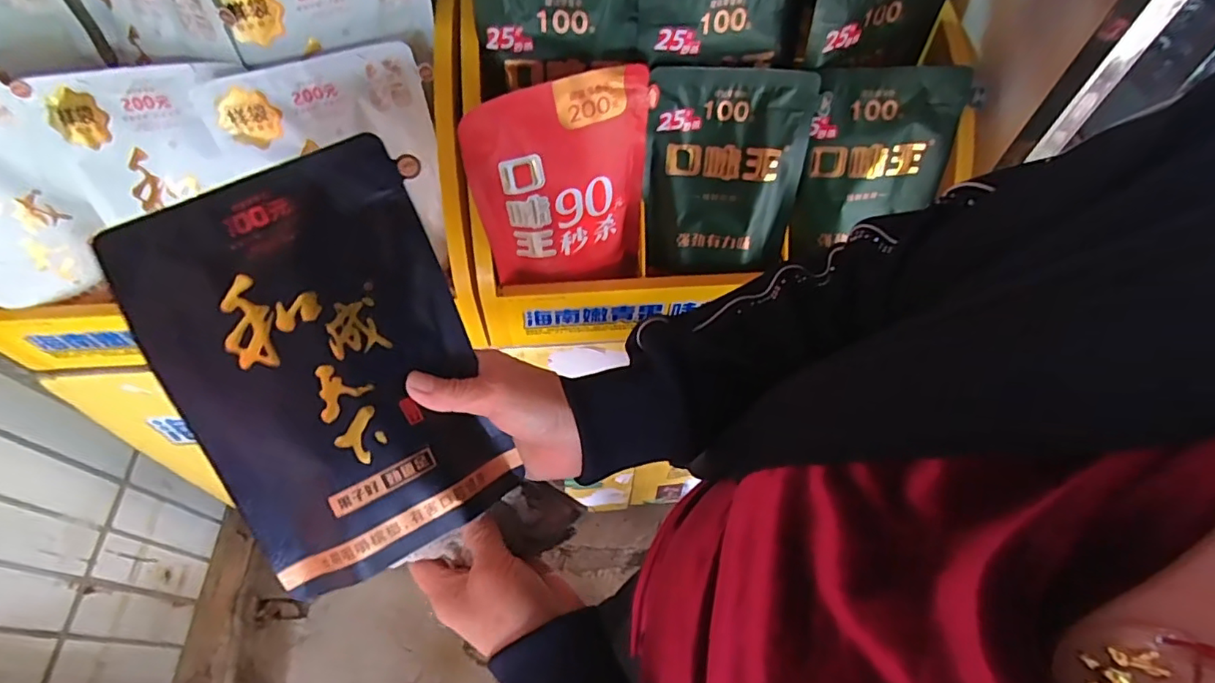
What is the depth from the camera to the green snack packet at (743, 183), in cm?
55.3
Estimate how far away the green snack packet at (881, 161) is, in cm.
56.4
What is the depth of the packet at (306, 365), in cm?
32.2
